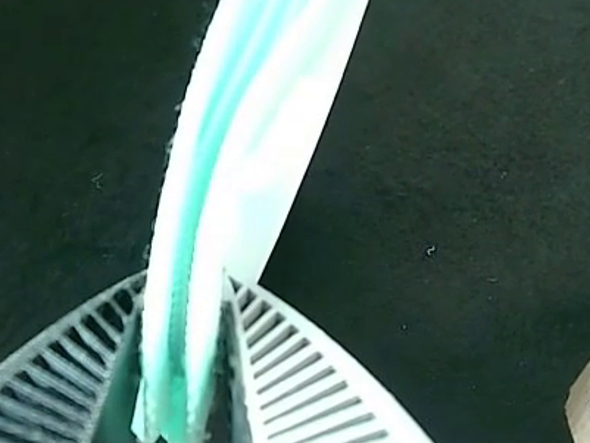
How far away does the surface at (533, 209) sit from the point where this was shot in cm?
Roughly 32.6 cm
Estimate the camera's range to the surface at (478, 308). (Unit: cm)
Roughly 31.8 cm
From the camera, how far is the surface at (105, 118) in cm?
Roughly 32.3 cm
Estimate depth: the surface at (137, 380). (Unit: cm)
Roughly 12.1 cm
